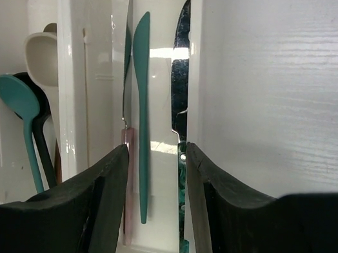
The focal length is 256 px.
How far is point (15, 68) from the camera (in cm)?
24.4
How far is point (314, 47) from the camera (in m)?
0.19
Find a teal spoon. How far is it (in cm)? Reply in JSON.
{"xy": [17, 99], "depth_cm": 22.1}
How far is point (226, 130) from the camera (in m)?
0.21
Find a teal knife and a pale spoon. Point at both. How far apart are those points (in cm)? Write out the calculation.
Teal knife: pixel (142, 116), depth ≈ 22.9 cm
Pale spoon: pixel (42, 57), depth ≈ 21.0 cm
Gap across the image ≈ 9.5 cm
Depth gap = 22.9 − 21.0 = 1.9 cm
Distance = √(gap across the image² + depth gap²) = √(9.5² + 1.9²) = 9.7 cm
